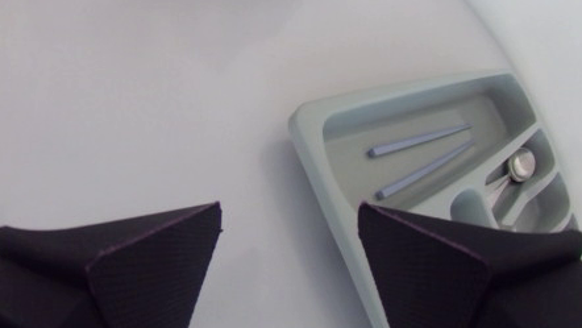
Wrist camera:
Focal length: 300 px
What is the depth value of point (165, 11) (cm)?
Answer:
Around 19.7 cm.
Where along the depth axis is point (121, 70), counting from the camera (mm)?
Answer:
Around 167 mm.
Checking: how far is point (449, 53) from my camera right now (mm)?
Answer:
Around 362 mm.
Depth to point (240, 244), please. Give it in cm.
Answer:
Around 16.1 cm.
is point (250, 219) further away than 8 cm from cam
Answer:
Yes.
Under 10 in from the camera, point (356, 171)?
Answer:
Yes.
